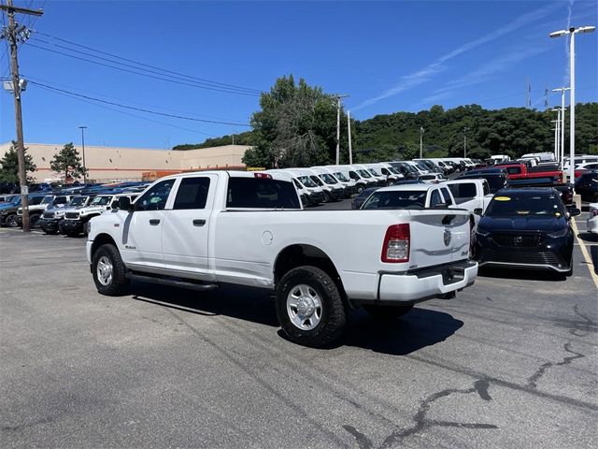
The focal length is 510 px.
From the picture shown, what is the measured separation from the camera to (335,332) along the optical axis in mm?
5387

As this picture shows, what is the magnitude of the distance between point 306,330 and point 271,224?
4.15ft

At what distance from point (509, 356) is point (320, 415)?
94.9 inches

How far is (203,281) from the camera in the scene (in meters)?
6.92

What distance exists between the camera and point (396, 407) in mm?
4094

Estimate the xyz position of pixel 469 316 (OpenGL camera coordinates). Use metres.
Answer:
(2.32, -1.25, -6.98)

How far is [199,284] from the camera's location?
271 inches

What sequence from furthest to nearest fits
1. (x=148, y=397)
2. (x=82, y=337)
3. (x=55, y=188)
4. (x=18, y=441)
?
(x=55, y=188) → (x=82, y=337) → (x=148, y=397) → (x=18, y=441)

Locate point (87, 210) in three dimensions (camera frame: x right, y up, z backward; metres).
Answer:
(-8.83, 0.57, -21.41)

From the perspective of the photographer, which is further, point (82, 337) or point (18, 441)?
point (82, 337)

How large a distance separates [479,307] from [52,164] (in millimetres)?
81878

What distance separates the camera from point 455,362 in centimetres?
514

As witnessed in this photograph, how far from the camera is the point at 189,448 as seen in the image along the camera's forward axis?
348 cm

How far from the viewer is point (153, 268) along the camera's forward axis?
7.68 metres

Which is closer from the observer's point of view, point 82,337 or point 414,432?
point 414,432

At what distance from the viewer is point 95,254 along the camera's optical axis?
8727 mm

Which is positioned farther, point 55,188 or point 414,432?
point 55,188

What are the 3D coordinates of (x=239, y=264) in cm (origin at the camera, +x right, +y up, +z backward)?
(-73, -49, -632)

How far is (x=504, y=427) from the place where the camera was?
12.3 feet

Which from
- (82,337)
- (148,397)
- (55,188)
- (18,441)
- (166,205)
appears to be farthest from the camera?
(55,188)

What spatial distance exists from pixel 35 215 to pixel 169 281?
24053 millimetres

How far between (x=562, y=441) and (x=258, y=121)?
6497 centimetres

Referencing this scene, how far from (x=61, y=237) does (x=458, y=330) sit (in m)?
20.0
